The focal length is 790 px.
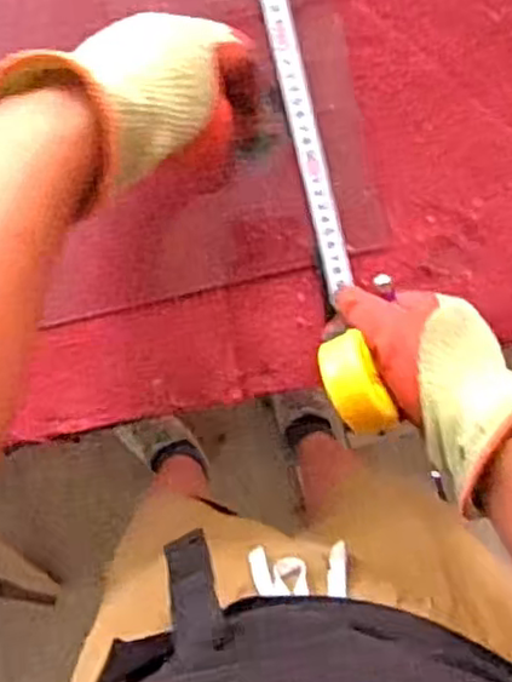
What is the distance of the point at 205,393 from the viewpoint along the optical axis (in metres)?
0.61

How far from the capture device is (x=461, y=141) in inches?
23.29

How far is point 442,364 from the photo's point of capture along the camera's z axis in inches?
19.92

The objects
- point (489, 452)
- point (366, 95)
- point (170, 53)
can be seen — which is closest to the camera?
point (170, 53)

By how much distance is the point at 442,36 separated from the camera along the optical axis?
0.58 meters

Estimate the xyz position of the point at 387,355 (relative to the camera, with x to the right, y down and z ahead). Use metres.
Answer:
(0.087, 0.008, 0.525)

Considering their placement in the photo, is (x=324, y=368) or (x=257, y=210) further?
(x=257, y=210)

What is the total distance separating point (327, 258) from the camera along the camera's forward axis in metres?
0.59

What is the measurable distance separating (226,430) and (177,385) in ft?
2.83

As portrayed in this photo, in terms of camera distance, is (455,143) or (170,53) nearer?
(170,53)

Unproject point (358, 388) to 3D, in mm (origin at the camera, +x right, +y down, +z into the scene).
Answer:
(66, 29, 516)

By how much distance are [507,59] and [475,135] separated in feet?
0.20

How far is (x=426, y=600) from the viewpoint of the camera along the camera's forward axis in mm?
614

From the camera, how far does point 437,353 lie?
0.51 metres

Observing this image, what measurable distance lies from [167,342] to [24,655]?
3.341ft

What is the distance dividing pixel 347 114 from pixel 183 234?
15.4 centimetres

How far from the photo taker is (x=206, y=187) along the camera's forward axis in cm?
59.9

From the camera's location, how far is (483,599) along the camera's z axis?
25.04 inches

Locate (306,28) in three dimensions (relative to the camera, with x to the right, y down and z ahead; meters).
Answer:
(0.037, -0.233, 0.574)

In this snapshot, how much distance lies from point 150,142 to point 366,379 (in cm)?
21.3

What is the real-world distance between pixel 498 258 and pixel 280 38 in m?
0.23

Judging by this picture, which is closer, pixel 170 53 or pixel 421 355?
pixel 170 53

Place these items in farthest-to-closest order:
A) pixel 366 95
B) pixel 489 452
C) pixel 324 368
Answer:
pixel 366 95 → pixel 324 368 → pixel 489 452
